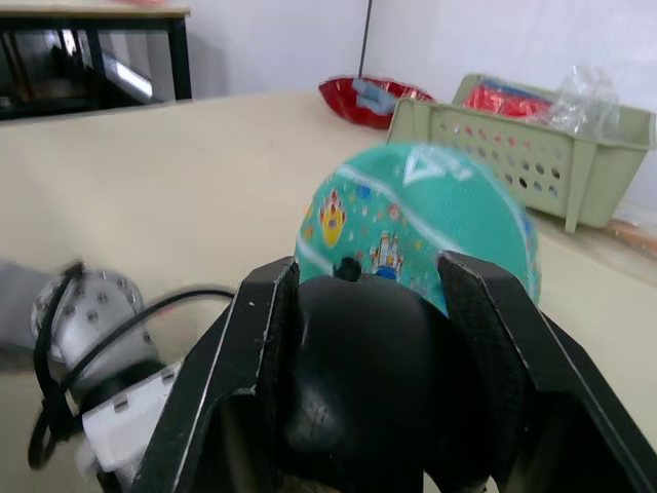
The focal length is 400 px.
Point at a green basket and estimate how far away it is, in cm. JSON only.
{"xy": [571, 177], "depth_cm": 44.8}
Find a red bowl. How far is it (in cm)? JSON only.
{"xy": [339, 92], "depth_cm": 77.7}
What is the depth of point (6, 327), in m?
0.217
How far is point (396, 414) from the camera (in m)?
0.064
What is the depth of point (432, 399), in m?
0.067
